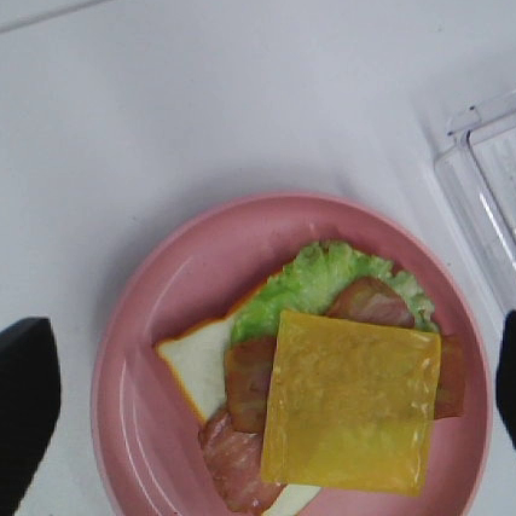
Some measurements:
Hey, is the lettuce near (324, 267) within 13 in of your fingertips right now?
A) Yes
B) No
A
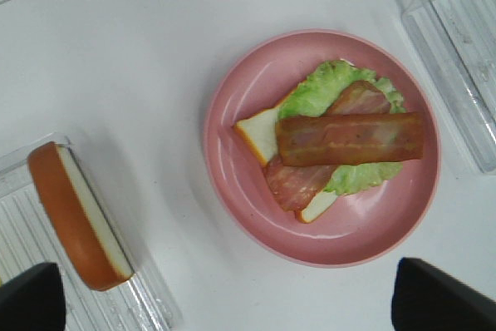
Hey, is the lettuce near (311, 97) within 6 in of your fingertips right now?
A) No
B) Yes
A
